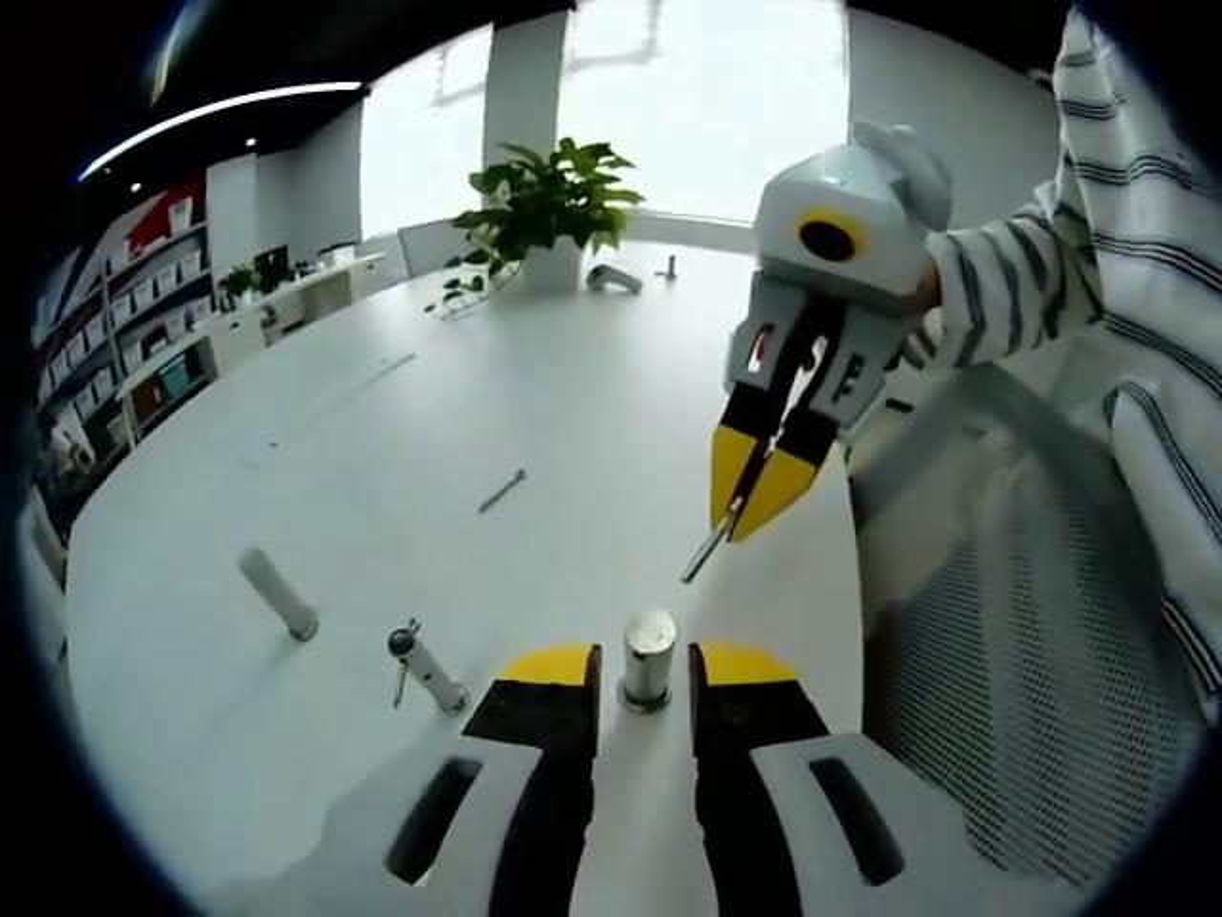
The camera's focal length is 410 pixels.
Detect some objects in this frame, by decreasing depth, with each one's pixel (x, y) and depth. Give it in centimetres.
1. green potted plant: [535, 220], 69.5 cm
2. white cylinder: [447, 694], 14.9 cm
3. silver metal cylinder: [650, 637], 13.7 cm
4. metal cylinder with pin: [405, 646], 12.4 cm

